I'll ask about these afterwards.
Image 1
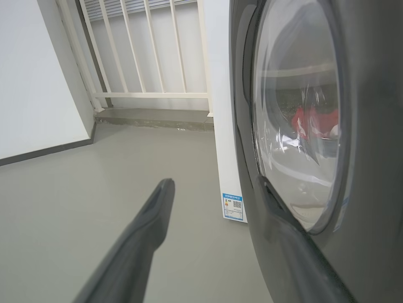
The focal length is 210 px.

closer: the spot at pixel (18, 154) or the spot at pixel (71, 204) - the spot at pixel (71, 204)
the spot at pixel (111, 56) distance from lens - 152 centimetres
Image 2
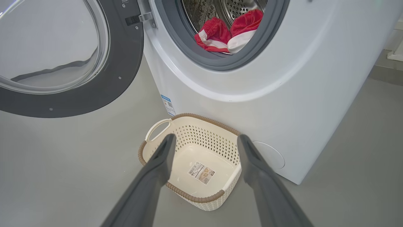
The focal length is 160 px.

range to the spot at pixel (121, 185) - 51 centimetres
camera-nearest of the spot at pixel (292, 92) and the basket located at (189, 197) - the spot at pixel (292, 92)
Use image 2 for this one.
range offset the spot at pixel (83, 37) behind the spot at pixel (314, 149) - 6 centimetres
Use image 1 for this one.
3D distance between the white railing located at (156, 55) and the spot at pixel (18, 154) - 114 centimetres
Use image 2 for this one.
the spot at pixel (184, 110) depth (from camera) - 59 centimetres
